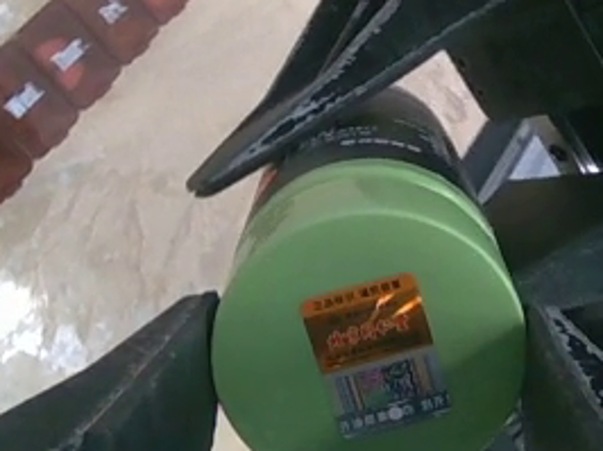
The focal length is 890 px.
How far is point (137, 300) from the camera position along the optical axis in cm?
39.7

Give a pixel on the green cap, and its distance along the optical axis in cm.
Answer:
[370, 329], 13.6 cm

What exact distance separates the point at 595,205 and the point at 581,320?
28.0cm

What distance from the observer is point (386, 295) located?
0.134 metres

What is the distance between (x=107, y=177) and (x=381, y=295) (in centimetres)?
27.8

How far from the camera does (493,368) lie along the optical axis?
0.136 m

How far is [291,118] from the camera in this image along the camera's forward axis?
18.2cm

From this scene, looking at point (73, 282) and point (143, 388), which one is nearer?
point (143, 388)

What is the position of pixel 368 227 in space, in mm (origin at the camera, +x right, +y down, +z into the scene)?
(10, 0, 132)

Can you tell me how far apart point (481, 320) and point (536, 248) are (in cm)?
6.4

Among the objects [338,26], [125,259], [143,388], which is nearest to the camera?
[143,388]

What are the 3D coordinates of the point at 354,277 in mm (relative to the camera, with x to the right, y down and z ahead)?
(8, 8, 134)

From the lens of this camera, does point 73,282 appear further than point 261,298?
Yes

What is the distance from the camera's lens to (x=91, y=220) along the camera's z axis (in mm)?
387

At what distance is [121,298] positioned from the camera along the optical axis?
1.286 ft

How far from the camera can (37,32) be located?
355 mm

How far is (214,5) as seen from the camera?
44.1 centimetres

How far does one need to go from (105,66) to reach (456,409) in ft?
0.897
